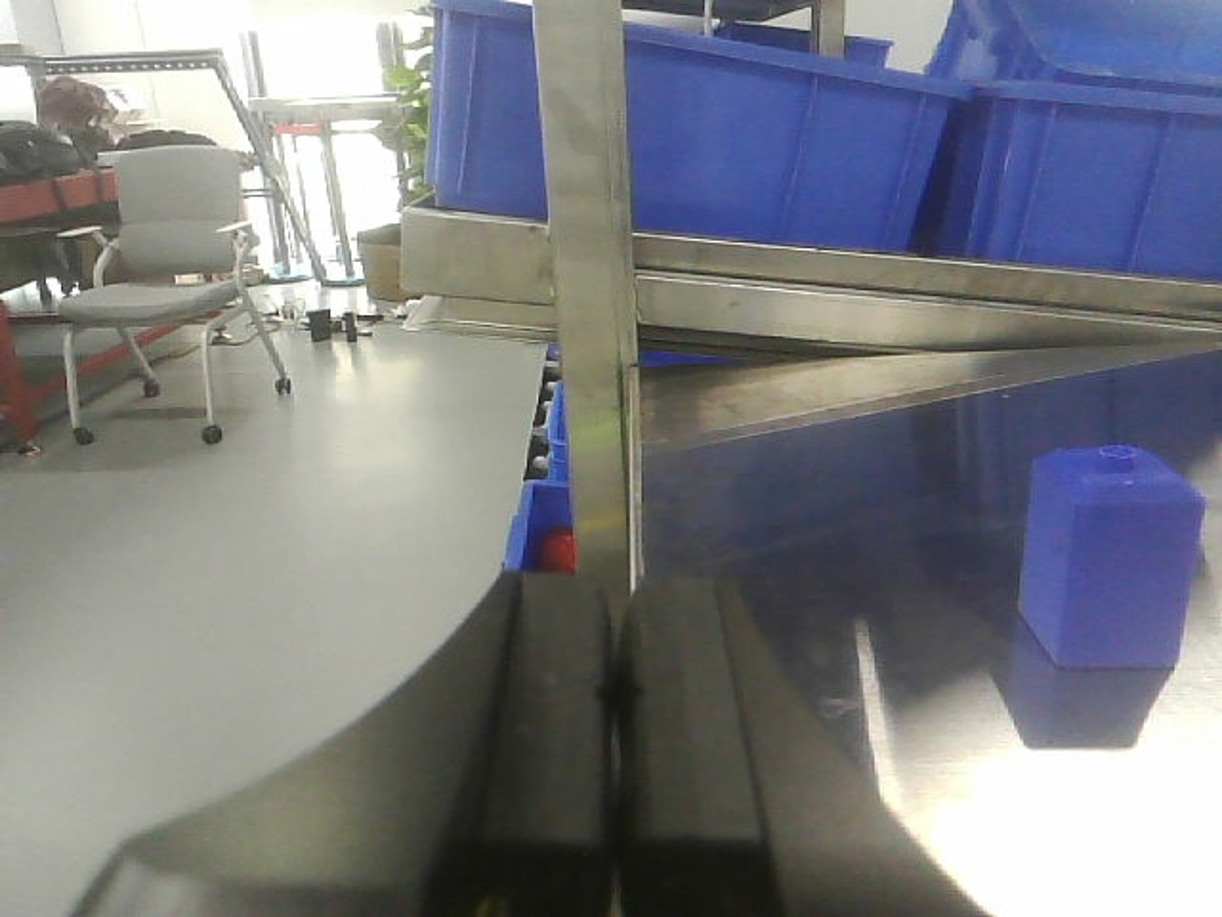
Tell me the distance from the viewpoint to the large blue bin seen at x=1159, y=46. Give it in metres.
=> about 1.056 m
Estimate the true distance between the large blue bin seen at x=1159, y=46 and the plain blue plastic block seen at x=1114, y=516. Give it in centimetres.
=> about 96.3 cm
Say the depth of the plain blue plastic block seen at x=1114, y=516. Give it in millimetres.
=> about 331 mm
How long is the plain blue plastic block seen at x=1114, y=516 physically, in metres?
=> about 0.081 m
